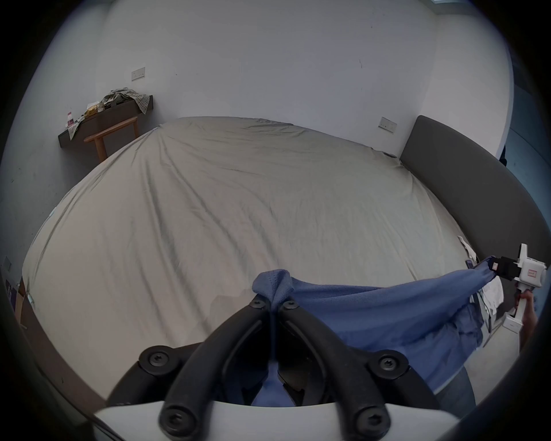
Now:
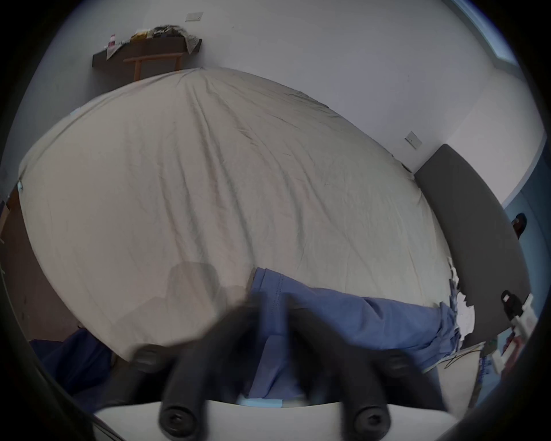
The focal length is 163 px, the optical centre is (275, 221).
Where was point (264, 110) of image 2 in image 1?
[218, 165]
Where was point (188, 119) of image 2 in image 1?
[144, 213]
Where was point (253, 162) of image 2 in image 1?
[206, 250]
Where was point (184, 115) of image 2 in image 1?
[140, 207]
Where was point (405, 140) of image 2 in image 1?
[379, 128]
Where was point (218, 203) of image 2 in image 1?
[182, 311]
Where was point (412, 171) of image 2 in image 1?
[397, 156]
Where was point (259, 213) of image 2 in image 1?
[219, 310]
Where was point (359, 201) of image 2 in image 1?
[335, 242]
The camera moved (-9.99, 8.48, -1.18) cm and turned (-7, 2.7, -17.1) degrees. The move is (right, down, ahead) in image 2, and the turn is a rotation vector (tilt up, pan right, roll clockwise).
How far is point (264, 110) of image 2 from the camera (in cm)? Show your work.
In image 1: (218, 165)
Lens distortion: too large to triangulate
Depth by eye ≈ 46.5 cm
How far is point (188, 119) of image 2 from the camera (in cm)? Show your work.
In image 1: (144, 213)
Lens distortion: too large to triangulate
Depth by eye ≈ 29.2 cm
